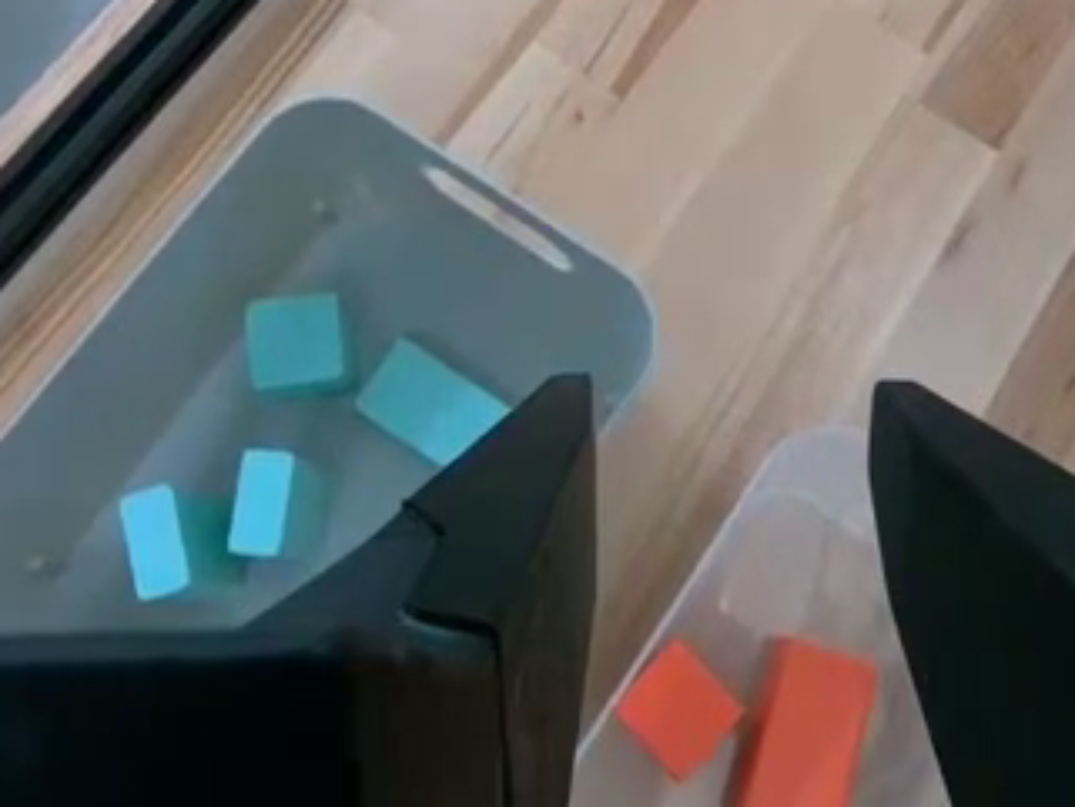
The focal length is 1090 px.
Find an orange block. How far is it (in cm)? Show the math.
Position in the image: (805, 688)
Opposite edges: (758, 737), (856, 761)
Size in the image = √((856 − 758)² + (761 − 737)²) = 101 px
Physical size ≈ 3.1 cm
Distance = focal length × physical size / size in the image = 1090 × 3.1 / 101 = 33.5 cm
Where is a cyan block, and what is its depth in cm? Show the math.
Position in the image: (426, 403)
Opposite edges: (406, 441), (453, 372)
Size in the image = √((453 − 406)² + (441 − 372)²) = 83 px
Physical size ≈ 2.8 cm
Distance = focal length × physical size / size in the image = 1090 × 2.8 / 83 = 36.8 cm
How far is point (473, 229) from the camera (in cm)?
36.0
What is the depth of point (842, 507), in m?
0.389
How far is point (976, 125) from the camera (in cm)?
43.9
